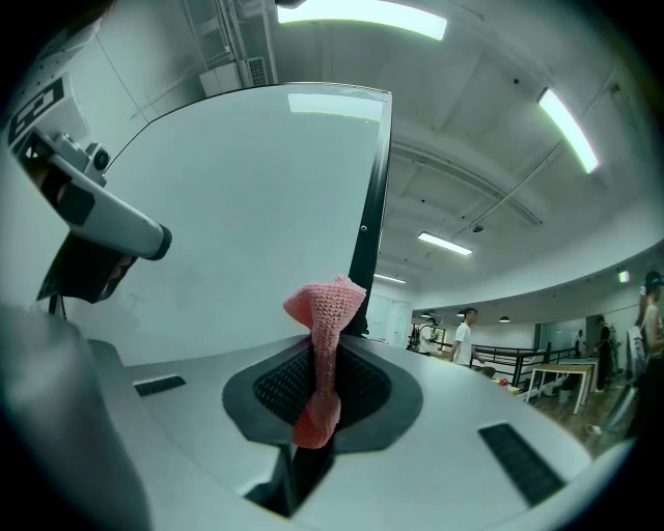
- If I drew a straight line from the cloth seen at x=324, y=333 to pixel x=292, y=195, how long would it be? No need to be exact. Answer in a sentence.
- They're about 14 cm apart.
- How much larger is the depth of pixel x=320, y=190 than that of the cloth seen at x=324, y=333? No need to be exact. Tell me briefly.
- Around 8 cm, I think.
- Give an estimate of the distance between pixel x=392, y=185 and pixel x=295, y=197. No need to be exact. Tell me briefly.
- roughly 312 cm
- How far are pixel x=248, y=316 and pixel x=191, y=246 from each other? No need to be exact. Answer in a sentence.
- That's roughly 11 cm.
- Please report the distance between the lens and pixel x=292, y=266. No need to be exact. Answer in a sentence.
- The depth is 14 cm.
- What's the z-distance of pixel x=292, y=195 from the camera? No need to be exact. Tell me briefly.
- About 15 cm.
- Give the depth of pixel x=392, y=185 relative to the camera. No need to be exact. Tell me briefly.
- About 267 cm.
